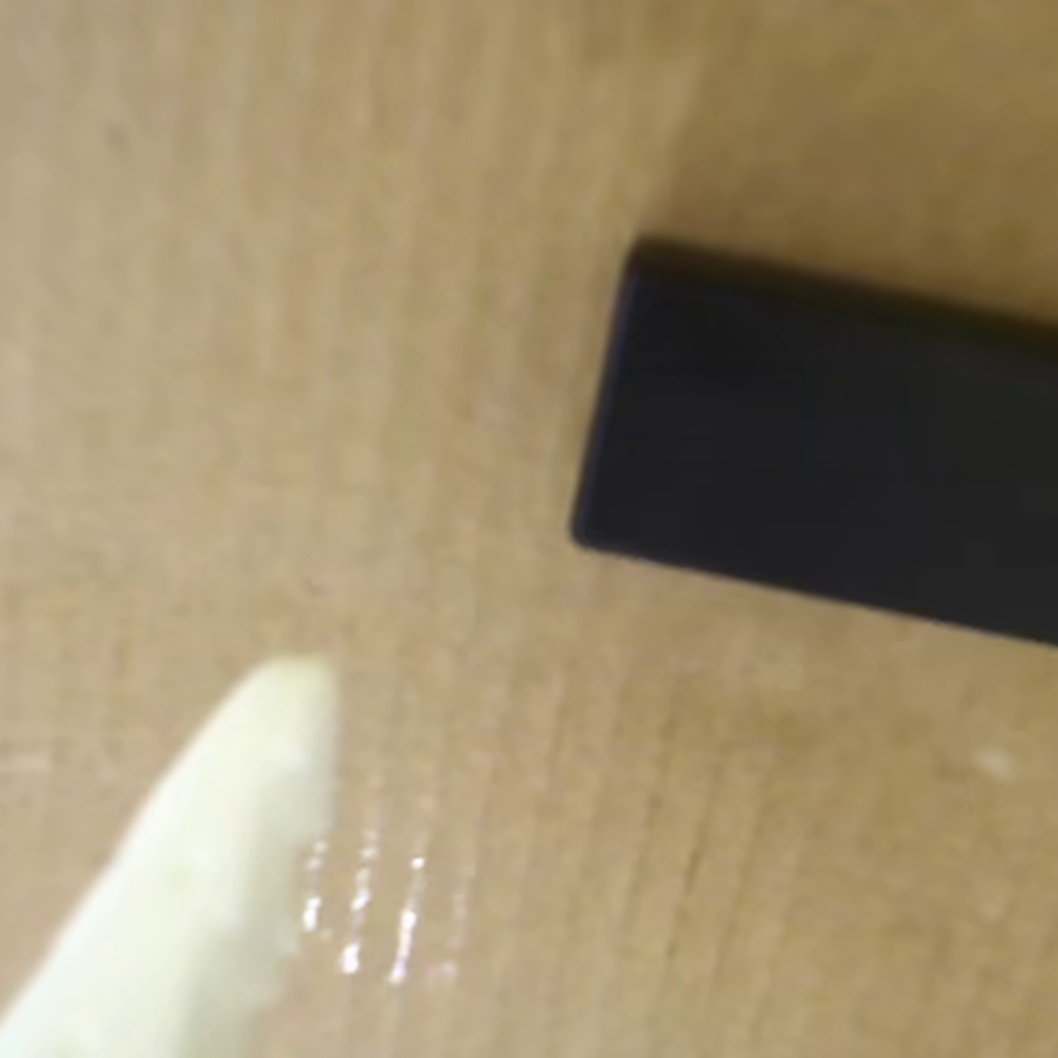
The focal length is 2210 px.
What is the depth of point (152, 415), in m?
0.158
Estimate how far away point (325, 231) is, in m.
0.154
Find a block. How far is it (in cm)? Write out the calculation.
Position in the image: (870, 448)
Edges: (844, 602), (908, 297)
Apparent size = √((908 − 844)² + (602 − 297)²) = 312 px
Physical size ≈ 2.1 cm
Depth = focal length × physical size ÷ apparent size = 2210 × 2.1 ÷ 312 = 14.9 cm
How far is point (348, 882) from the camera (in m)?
0.177
